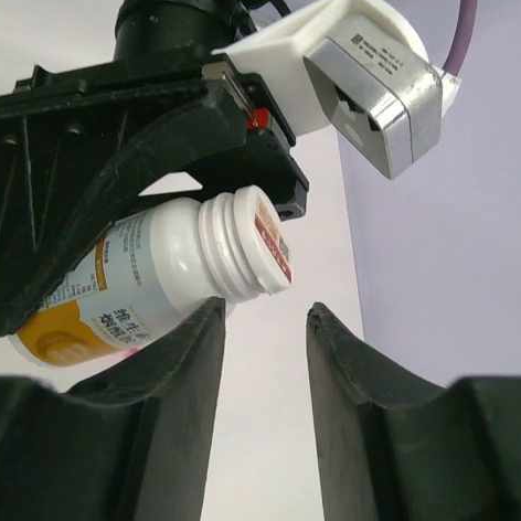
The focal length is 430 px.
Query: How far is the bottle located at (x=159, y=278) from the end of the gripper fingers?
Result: 3.6 centimeters
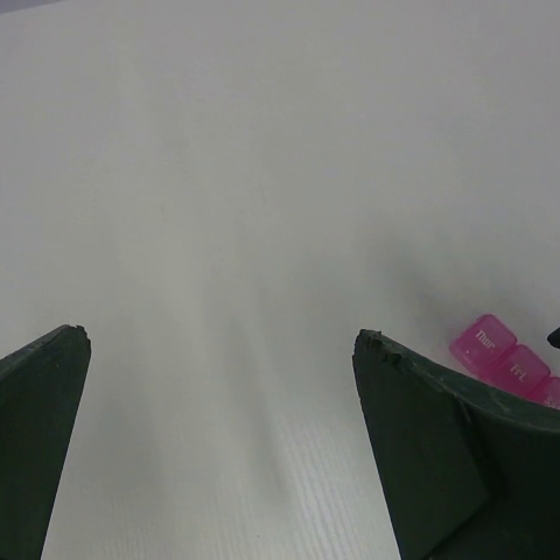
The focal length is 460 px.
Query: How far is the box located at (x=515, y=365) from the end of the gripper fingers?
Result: 25.7 centimeters
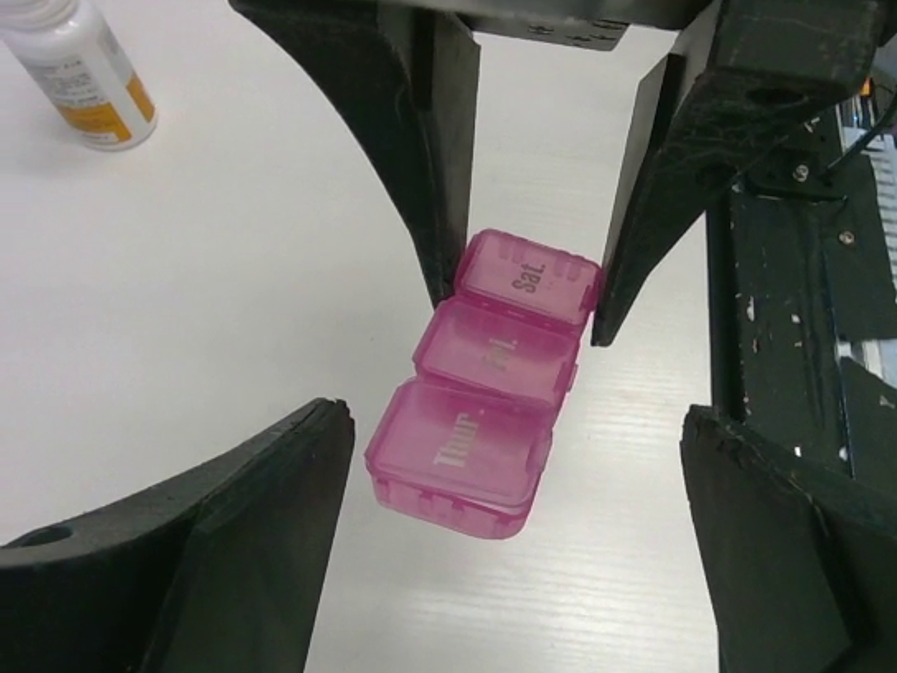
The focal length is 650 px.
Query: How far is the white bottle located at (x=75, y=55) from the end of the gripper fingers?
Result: 35.5 centimeters
